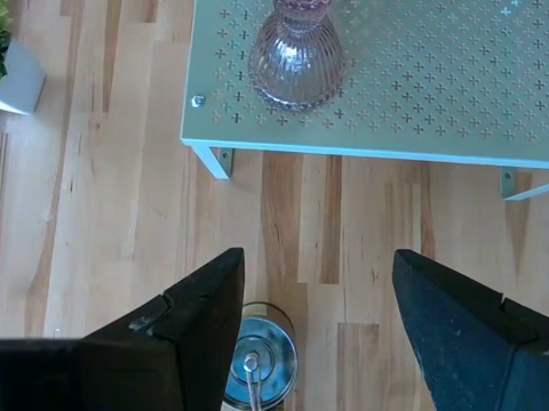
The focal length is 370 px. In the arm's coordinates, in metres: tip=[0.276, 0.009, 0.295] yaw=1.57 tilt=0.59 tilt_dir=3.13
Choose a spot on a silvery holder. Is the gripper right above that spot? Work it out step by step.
Silvery holder: at (262, 357)
Where the gripper would land: (297, 291)
Gap right in the picture ~ -0.032 m
Gap up in the picture ~ -0.055 m
Picture right, in the arm's axes = (cos(yaw), sin(yaw)) = (cos(1.57), sin(1.57)) = (0.001, 1.000)
Picture up, in the arm's axes = (-sin(yaw), cos(yaw)) = (-1.000, 0.001)
Move = gap right * picture right + gap up * picture up = -0.032 * (0.001, 1.000) + (-0.055) * (-1.000, 0.001) = (0.055, -0.032) m
New position = tip + move = (0.276, 0.009) + (0.055, -0.032) = (0.331, -0.023) m
Length of the move = sqrt(0.055**2 + (-0.032)**2) = 0.064 m
Lined up (within 0.02 m)? 0.064 >= 0.02, so no
